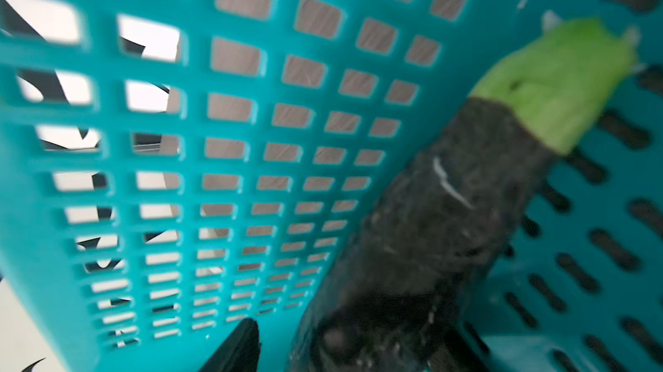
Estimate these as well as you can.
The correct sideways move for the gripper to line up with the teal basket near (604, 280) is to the right.
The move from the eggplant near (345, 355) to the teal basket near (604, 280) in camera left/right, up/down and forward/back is 55 millimetres to the right, 20 millimetres up and 9 millimetres back.
